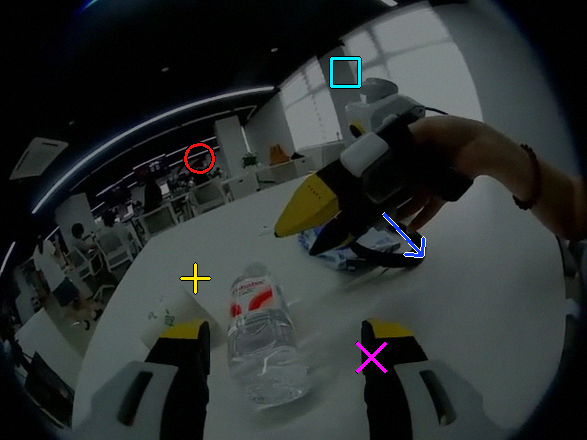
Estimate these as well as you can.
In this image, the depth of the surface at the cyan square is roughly 96.6 inches.
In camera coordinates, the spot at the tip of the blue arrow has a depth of 8.7 inches.
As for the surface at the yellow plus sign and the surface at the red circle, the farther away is the surface at the red circle.
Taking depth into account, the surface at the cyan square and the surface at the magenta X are 151.4 inches apart.
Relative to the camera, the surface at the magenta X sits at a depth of 2.8 inches.
